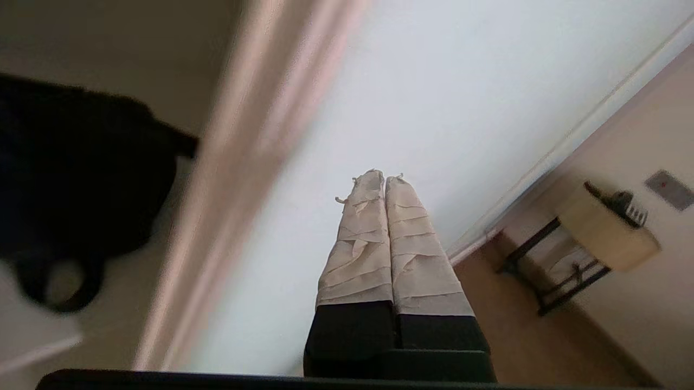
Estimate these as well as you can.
Operator: How much distance separates the camera from the point at (158, 221)?
a: 11.6 inches b: 19.2 inches
Robot: b
